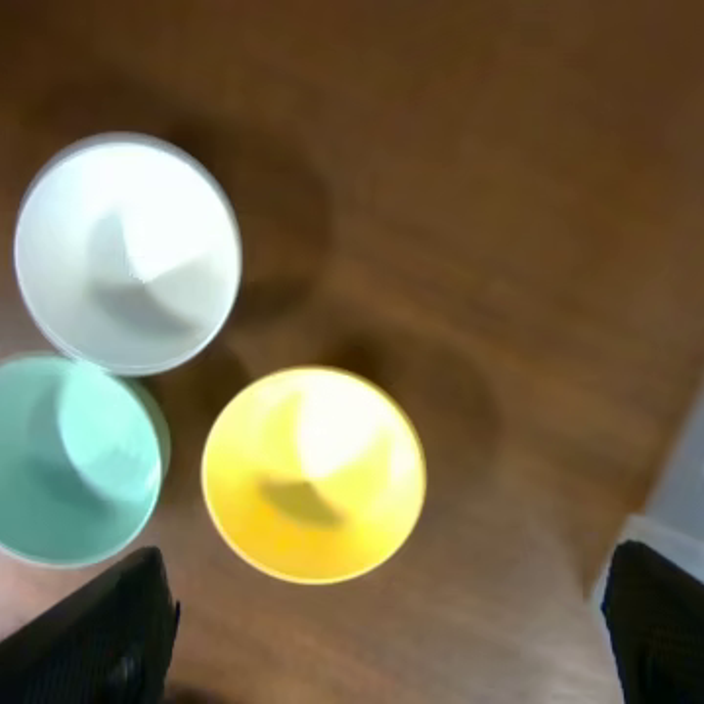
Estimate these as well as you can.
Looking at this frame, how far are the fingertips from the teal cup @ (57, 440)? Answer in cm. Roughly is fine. 36 cm
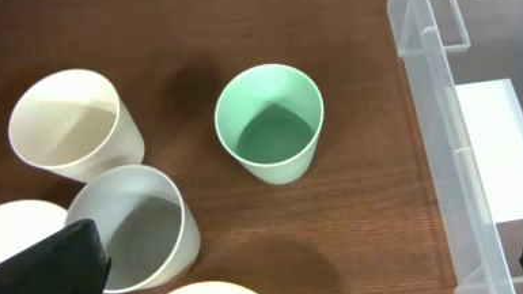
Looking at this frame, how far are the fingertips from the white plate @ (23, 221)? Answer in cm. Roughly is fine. 33 cm
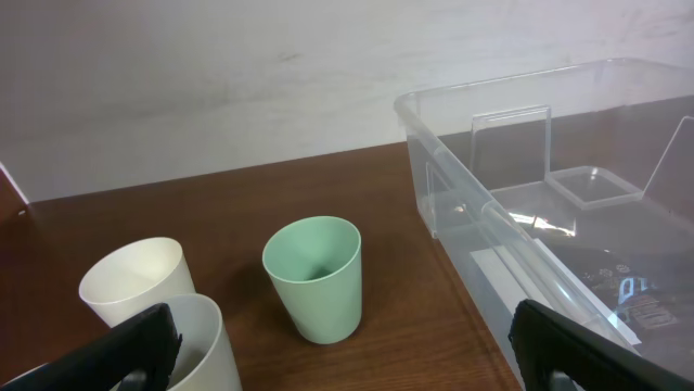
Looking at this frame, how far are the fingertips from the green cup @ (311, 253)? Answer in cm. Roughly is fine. 22 cm
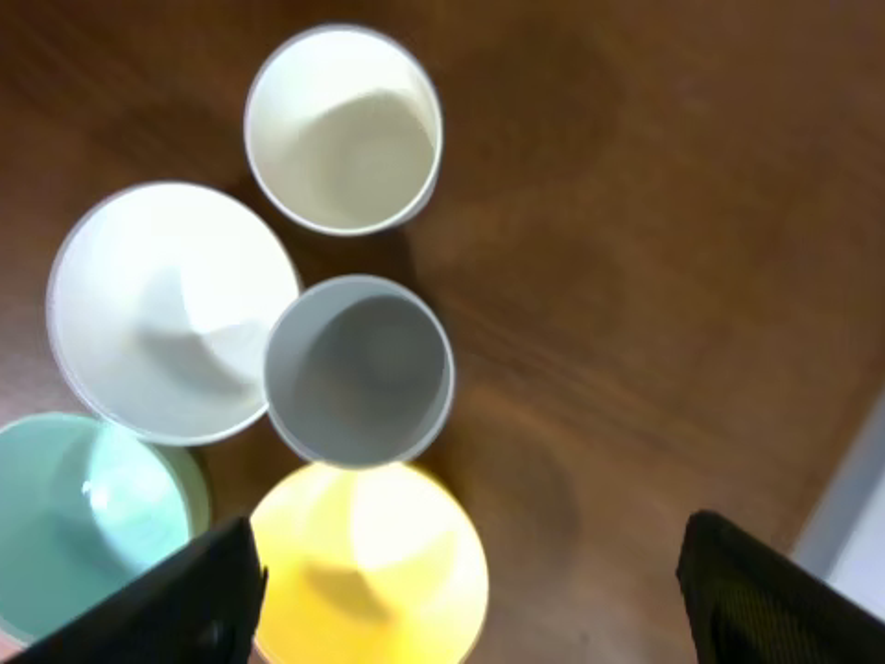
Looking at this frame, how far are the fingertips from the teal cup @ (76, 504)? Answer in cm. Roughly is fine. 33 cm
